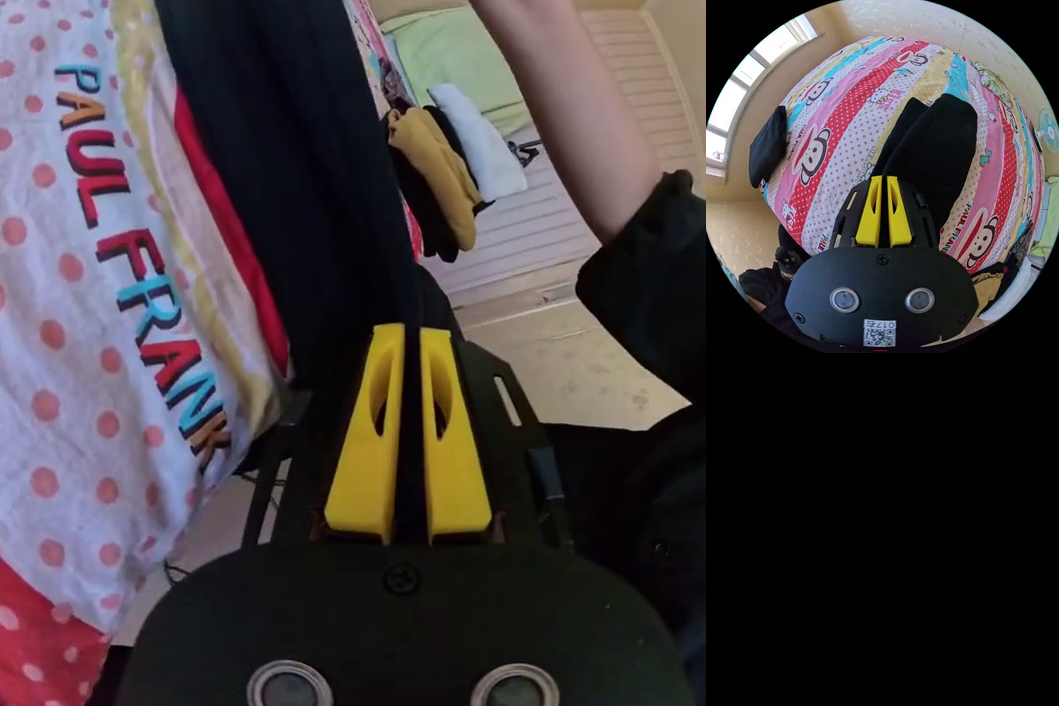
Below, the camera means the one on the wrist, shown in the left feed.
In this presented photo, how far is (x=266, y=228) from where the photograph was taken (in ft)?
0.61

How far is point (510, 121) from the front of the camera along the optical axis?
67.71 inches

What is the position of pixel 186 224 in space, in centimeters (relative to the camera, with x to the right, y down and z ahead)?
(-9.2, -6.7, 15.1)

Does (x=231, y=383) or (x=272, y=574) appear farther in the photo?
(x=231, y=383)

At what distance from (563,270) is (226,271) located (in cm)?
295.8

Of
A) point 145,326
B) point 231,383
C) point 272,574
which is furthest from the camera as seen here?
point 231,383

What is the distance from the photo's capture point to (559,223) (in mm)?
2134

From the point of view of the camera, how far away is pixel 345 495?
0.226 feet

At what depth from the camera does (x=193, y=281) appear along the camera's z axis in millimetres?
154

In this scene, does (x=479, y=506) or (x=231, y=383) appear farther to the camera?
(x=231, y=383)

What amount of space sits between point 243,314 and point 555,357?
1553mm

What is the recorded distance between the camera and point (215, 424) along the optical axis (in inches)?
6.55

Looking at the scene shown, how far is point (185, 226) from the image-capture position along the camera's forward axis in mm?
150

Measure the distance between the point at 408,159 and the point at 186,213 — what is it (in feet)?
1.78

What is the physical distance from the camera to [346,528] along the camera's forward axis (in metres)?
0.06

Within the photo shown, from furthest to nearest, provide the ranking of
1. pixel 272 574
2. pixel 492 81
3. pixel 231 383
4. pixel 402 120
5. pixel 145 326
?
pixel 492 81
pixel 402 120
pixel 231 383
pixel 145 326
pixel 272 574

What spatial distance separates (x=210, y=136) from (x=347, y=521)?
0.691 feet

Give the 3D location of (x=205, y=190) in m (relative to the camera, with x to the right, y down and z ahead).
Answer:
(-0.092, -0.094, 0.163)

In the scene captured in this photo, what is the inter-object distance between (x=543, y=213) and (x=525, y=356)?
5.057ft

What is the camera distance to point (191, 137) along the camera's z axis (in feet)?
0.50

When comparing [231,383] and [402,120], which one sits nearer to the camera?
[231,383]

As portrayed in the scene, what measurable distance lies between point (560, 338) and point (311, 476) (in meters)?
1.78

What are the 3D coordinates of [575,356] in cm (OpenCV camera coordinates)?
(105.2, 2.7, 123.8)
